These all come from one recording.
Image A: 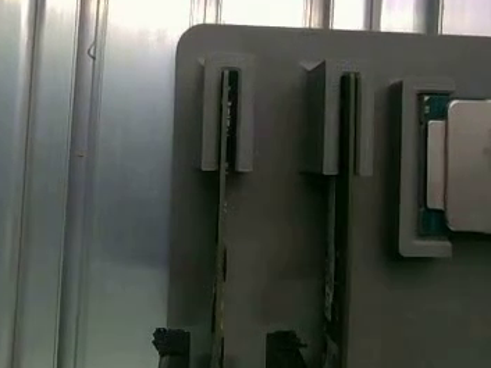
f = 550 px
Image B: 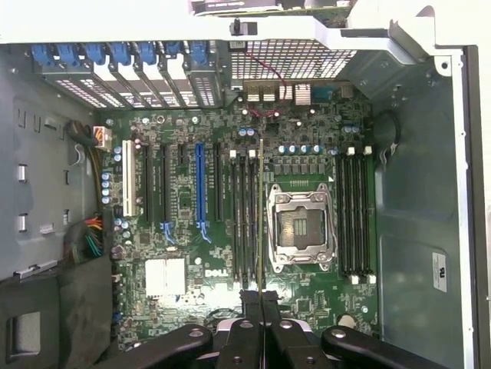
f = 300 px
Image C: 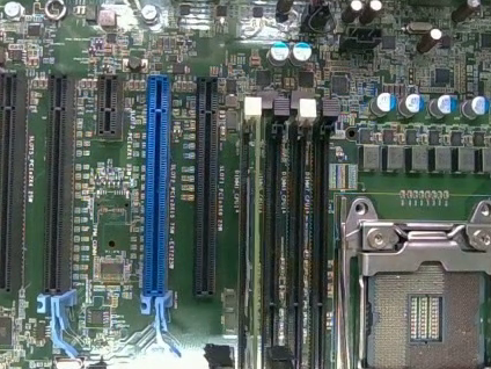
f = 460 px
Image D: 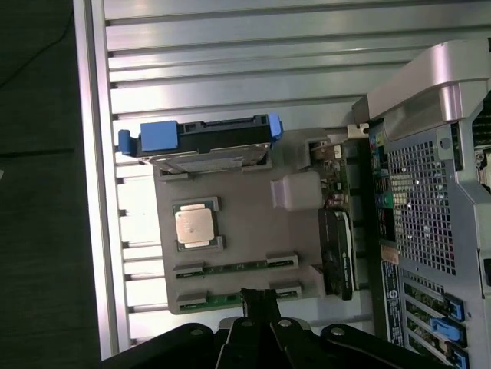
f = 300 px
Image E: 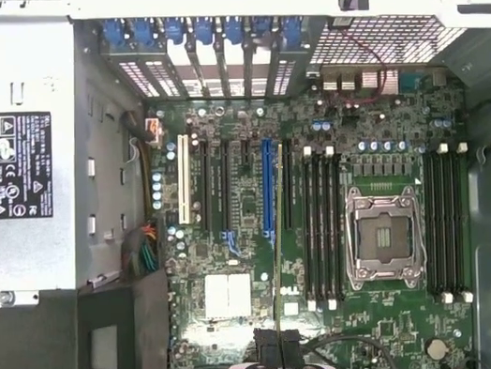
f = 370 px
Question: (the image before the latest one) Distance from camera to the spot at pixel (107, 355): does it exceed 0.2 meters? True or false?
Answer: True.

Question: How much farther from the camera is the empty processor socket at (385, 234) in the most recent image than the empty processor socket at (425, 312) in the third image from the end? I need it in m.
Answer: 0.164 meters.

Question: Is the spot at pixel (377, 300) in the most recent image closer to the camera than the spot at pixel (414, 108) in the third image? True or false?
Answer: False.

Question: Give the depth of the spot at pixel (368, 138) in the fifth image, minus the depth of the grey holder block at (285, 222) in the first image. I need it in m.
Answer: 0.187 meters.

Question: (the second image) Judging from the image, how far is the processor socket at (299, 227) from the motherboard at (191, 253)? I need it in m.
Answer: Roughly 0.128 meters.

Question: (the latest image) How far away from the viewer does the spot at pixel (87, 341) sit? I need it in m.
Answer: Roughly 0.229 meters.

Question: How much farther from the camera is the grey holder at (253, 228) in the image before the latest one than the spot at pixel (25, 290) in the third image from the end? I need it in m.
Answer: 0.177 meters.

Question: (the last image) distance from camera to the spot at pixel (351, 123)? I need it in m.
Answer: Roughly 0.375 meters.

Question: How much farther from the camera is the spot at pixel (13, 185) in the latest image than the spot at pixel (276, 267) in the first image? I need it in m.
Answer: 0.040 meters.

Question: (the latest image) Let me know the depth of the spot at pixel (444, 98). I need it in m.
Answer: Roughly 0.378 meters.

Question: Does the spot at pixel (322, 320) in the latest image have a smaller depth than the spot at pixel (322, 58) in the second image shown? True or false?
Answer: False.

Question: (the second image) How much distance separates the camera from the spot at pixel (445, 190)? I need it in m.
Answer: Roughly 0.234 meters.

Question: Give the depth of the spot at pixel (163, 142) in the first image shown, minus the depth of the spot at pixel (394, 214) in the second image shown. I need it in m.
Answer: -0.138 meters.

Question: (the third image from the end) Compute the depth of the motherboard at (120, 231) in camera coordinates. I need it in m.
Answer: Roughly 0.194 meters.

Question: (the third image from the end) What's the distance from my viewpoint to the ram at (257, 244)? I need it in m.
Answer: Roughly 0.197 meters.

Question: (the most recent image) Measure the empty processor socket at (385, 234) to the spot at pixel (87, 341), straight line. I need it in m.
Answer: Roughly 0.279 meters.

